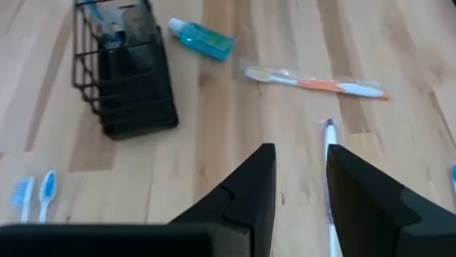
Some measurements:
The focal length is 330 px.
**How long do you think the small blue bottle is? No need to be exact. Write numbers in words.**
four inches

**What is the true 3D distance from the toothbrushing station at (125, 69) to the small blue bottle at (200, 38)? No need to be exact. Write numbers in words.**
four inches

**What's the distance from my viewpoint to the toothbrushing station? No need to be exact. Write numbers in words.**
sixteen inches

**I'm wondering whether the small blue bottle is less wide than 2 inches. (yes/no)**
yes

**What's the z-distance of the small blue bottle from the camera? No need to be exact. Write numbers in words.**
seventeen inches

